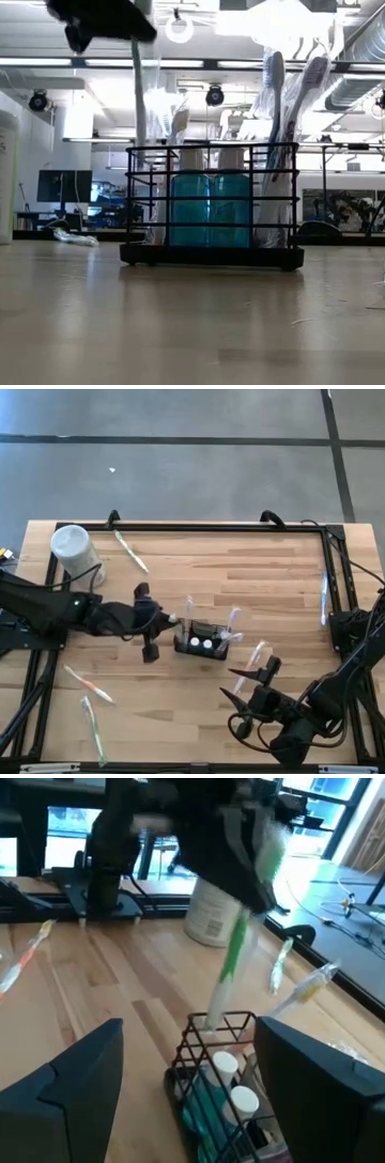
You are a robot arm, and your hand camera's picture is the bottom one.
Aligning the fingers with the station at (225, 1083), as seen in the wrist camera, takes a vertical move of 12.8 cm down.
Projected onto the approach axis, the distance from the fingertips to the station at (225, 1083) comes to 13.2 cm.
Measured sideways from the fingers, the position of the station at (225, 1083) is 4.0 cm right.
